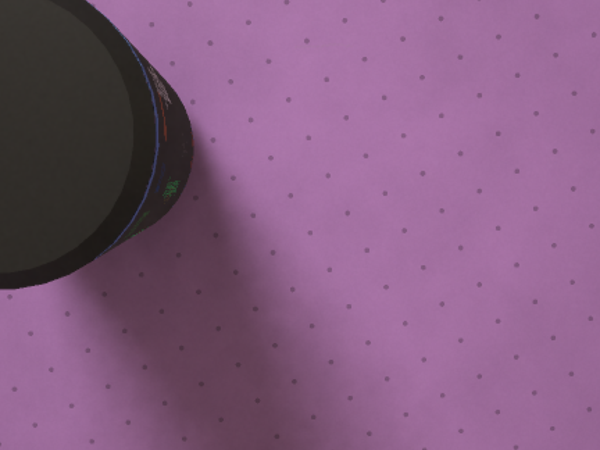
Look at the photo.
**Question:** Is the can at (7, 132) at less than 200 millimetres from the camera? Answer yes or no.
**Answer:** yes

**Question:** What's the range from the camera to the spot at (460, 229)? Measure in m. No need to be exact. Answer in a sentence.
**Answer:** In camera coordinates, the spot at (460, 229) has a depth of 0.29 metres.

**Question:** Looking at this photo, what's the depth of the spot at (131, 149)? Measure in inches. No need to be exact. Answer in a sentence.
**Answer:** From the lens, the spot at (131, 149) is about 6 inches away.

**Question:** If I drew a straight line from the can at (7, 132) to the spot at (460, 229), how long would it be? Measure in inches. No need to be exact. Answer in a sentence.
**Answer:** The can at (7, 132) and the spot at (460, 229) are 7 inches apart.

